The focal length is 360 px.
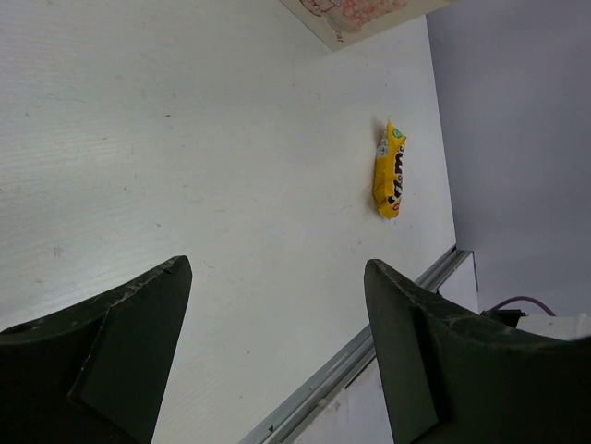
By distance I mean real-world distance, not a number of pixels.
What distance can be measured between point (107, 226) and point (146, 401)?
0.160 meters

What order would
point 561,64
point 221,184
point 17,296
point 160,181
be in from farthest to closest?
1. point 561,64
2. point 221,184
3. point 160,181
4. point 17,296

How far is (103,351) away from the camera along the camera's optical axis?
3.28 inches

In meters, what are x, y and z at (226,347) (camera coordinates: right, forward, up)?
(-0.052, 0.305, -0.102)

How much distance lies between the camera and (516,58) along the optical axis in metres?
0.614

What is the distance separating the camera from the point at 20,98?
0.667 feet

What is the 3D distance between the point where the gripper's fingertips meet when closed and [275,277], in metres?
0.202

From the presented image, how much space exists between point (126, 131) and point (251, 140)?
0.115m

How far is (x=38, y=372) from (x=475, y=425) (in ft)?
0.255

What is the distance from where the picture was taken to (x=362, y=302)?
458mm

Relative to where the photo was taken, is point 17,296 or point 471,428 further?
point 17,296

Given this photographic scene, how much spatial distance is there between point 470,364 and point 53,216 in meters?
0.231

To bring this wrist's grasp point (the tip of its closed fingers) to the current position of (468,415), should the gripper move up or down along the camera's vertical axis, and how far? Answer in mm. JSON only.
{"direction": "down", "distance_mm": 18}

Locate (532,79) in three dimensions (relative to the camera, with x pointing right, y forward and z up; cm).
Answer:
(41.4, 60.9, 24.8)

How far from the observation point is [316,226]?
395 millimetres

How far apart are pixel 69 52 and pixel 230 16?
0.482 feet

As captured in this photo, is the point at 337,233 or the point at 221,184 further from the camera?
the point at 337,233

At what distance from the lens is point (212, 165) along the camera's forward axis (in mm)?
298

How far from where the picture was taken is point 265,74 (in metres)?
0.344

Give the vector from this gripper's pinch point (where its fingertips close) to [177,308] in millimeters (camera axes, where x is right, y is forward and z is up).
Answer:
(-36, -13, -14)

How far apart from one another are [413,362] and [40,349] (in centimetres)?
8.0

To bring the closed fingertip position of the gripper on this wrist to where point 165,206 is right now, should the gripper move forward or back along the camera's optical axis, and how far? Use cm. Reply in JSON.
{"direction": "forward", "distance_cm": 11.8}

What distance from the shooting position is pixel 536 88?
609 mm

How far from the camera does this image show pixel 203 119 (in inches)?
11.54

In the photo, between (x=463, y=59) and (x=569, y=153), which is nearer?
(x=569, y=153)

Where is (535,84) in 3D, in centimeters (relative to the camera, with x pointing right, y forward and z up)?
(41.9, 60.9, 23.9)

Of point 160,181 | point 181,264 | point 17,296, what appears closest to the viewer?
point 181,264
